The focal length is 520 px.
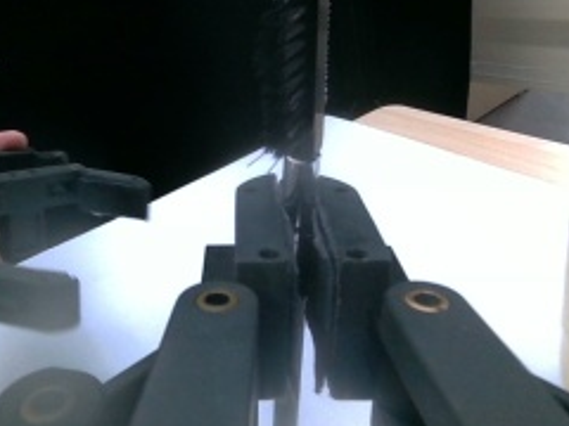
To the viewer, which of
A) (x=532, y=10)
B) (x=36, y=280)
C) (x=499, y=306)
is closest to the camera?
(x=36, y=280)

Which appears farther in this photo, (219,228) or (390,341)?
(219,228)

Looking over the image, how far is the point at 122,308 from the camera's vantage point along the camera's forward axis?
0.405m

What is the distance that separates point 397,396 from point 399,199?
1.280 feet

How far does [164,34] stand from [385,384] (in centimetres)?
132.7

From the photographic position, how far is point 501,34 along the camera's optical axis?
1578 millimetres

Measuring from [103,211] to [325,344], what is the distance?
0.234 metres

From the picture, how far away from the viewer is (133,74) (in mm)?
1256

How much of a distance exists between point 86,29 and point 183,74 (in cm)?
27.7

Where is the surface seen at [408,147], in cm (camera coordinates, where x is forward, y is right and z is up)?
(52.8, 12.5, 6.6)

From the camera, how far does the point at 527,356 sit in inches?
11.70

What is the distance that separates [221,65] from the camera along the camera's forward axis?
1.401 m

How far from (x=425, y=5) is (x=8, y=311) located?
1.334 metres

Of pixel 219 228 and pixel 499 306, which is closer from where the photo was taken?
pixel 499 306

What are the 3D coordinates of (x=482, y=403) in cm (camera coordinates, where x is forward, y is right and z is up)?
(5.4, 2.0, -1.9)

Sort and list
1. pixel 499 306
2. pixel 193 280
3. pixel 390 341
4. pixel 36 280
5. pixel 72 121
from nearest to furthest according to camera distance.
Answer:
pixel 390 341, pixel 36 280, pixel 499 306, pixel 193 280, pixel 72 121

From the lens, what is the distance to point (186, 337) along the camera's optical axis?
62mm

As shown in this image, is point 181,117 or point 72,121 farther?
point 181,117

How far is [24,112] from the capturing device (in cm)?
112.6

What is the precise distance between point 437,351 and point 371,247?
0.021m

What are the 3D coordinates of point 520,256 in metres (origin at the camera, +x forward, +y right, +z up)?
(0.365, 0.160, -0.029)

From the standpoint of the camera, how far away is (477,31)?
5.362 ft

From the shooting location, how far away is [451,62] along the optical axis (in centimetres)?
133.6
